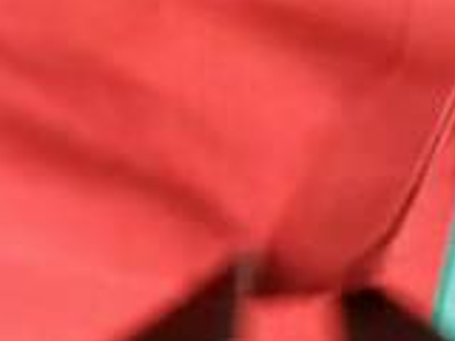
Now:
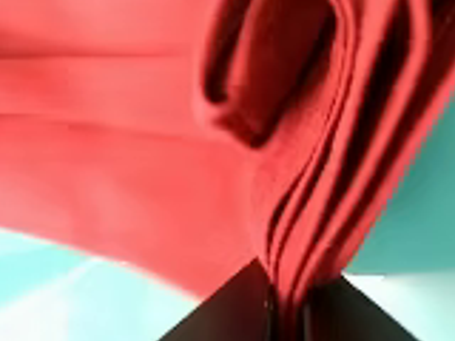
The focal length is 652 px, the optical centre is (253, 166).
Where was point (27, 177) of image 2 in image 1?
out of view
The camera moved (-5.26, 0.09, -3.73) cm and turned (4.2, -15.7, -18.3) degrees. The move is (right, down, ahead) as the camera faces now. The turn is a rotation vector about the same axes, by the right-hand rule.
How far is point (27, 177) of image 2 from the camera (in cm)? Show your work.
In image 1: out of view, so can't triangulate
Depth by eye ≈ 26.4 cm
